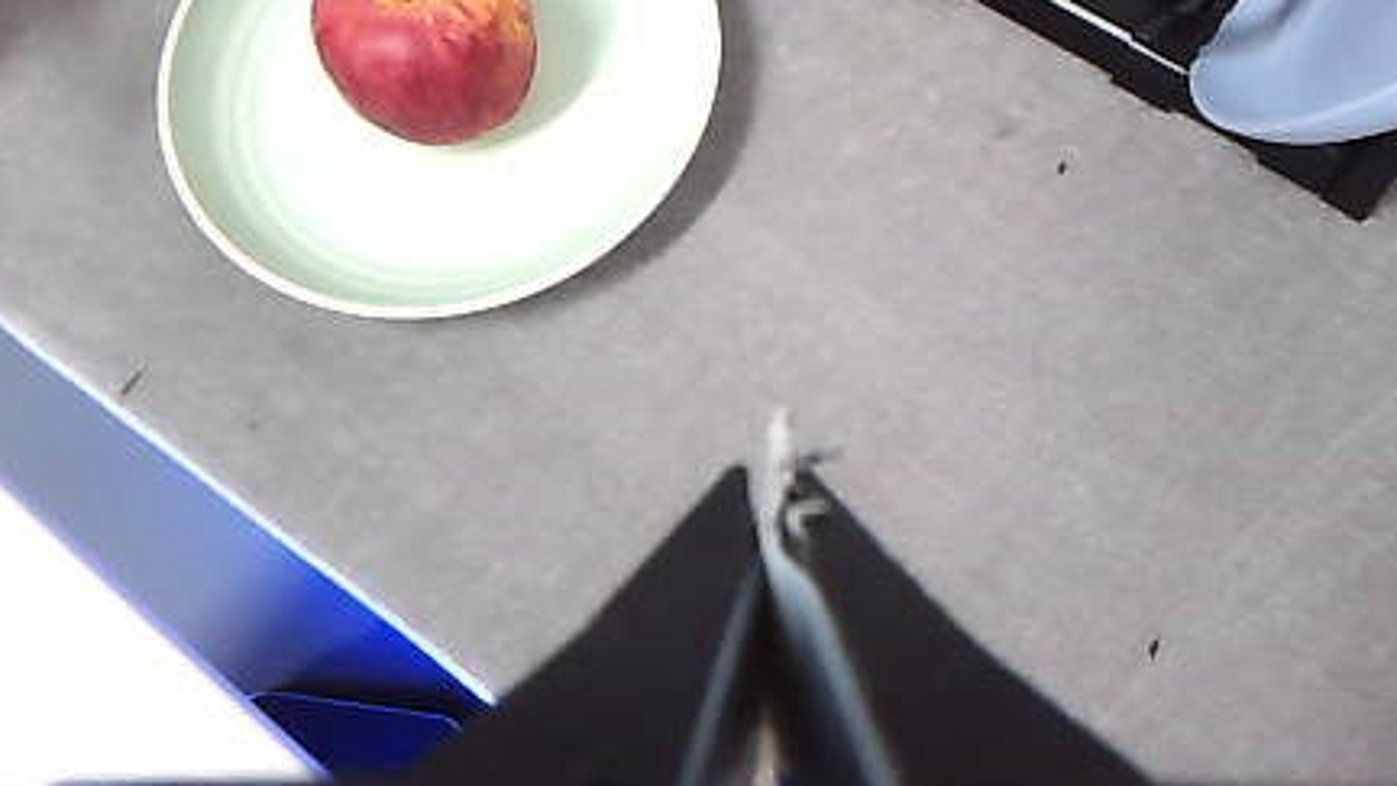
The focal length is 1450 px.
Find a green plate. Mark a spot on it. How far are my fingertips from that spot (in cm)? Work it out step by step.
Where the fingertips would meet: pixel (771, 503), depth ≈ 13.4 cm
Green plate: pixel (370, 224), depth ≈ 51.0 cm
Ahead = object depth - fingertip depth = 51.0 - 13.4 = 37.6 cm
Right of the fingertips ≈ -14.1 cm
Down from the fingertips ≈ -2.5 cm
Distance = √(ahead² + right² + down²) = √(37.6² + (-14.1)² + (-2.5)²) = 40.2 cm
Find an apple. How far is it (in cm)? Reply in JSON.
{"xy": [418, 17], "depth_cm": 46.8}
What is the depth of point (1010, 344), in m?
0.489
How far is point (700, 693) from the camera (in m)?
0.089
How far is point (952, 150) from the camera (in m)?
0.519
